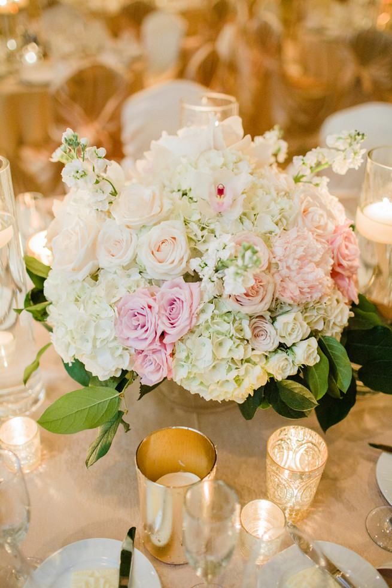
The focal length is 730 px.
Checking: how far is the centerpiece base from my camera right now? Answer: The depth is 0.921 m.
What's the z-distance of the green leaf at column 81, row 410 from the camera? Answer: About 0.796 m.
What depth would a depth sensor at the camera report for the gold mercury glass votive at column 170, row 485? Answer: Looks like 0.769 m.
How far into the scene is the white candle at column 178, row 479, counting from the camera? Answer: Maybe 0.806 m.
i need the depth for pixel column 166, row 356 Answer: About 0.767 m.
